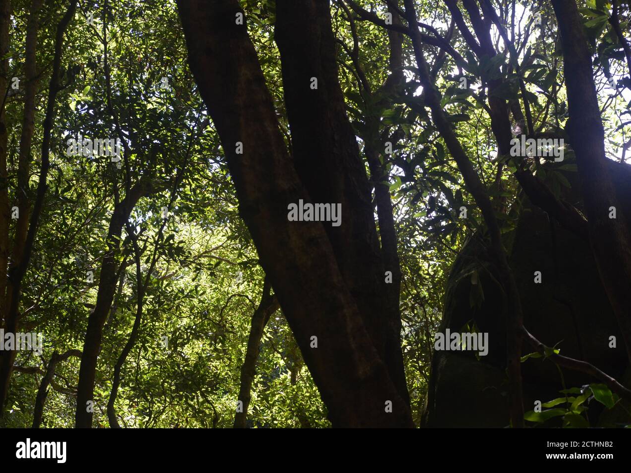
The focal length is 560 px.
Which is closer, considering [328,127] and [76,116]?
[328,127]

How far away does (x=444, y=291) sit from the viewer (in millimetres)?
7655

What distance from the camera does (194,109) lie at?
21.1ft

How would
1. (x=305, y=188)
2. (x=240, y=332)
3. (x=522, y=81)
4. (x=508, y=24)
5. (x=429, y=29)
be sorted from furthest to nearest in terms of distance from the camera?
1. (x=240, y=332)
2. (x=508, y=24)
3. (x=429, y=29)
4. (x=522, y=81)
5. (x=305, y=188)

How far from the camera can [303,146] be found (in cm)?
247

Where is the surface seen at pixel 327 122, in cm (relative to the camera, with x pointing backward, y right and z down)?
(-246, 5, -50)

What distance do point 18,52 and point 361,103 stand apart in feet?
20.9

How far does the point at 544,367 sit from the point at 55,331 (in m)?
6.77

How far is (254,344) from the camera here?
28.8 ft

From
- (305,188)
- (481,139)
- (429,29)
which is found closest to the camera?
(305,188)

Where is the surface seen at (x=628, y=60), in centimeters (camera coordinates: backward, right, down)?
(-258, 143, -80)

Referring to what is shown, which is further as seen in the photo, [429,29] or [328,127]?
[429,29]

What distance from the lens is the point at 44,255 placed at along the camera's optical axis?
7.07 m

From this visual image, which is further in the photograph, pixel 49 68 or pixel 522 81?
pixel 49 68

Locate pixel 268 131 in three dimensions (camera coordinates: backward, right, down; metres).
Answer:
(-2.13, -0.18, -0.40)

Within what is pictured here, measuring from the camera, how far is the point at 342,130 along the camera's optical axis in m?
2.51

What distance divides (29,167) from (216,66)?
385cm

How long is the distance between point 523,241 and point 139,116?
12.7ft

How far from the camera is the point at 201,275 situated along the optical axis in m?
12.7

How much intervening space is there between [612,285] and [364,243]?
98 cm

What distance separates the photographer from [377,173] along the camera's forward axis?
321cm

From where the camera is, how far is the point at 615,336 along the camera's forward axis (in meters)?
4.63

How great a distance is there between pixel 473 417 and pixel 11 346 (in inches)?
137
